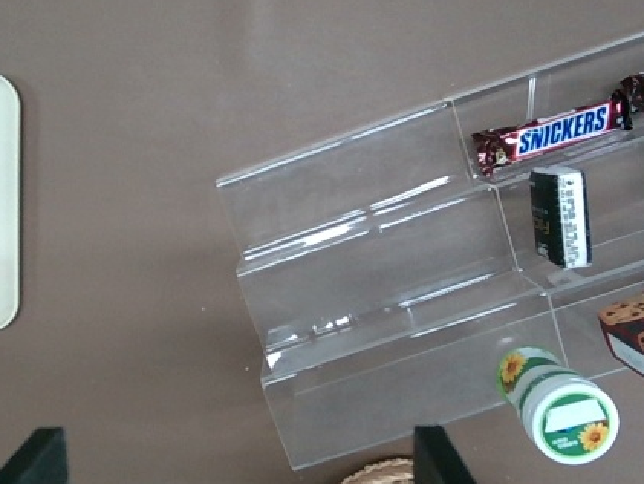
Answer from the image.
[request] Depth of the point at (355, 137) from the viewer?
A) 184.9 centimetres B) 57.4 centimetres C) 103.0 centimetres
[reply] B)
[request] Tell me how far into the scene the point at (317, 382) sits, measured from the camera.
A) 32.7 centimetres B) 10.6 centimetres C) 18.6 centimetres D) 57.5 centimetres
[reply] D)
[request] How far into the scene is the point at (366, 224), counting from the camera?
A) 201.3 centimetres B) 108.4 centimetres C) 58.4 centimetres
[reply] C)
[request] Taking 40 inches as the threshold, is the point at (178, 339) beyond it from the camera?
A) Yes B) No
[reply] B)
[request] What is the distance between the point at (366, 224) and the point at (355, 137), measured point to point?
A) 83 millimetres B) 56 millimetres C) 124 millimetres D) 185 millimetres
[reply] A)
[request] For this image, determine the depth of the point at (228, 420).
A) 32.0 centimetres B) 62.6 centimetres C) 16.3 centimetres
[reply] B)
